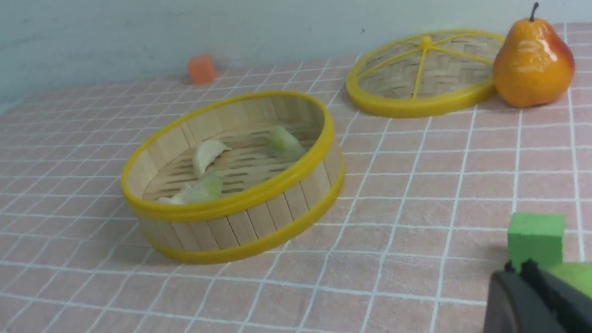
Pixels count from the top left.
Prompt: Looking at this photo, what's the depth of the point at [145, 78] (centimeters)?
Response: ~92.3cm

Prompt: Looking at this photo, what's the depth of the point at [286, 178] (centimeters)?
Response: ~40.7cm

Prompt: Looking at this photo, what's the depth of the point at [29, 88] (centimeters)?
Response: ~102.6cm

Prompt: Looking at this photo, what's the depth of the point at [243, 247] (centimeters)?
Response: ~43.0cm

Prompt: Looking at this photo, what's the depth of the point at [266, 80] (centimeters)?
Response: ~77.1cm

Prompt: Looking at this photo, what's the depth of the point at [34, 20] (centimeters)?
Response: ~92.0cm

